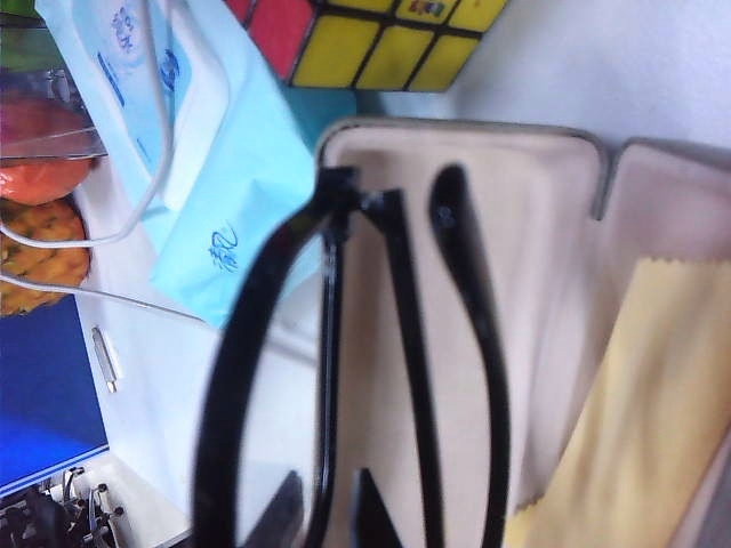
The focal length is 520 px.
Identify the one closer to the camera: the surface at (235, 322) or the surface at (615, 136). the surface at (235, 322)
